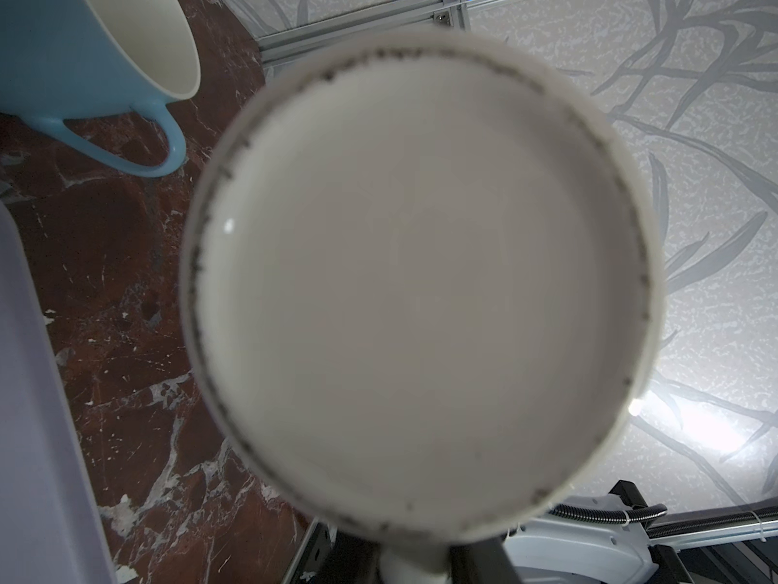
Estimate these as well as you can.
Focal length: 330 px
Would you say the blue mug is less than 40 centimeters from the gripper's fingertips?
Yes.
